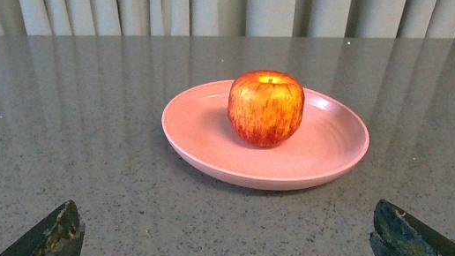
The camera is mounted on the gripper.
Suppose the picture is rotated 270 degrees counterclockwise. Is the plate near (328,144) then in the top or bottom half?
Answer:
Bottom
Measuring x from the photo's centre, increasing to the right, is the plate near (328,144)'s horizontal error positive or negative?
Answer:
Positive
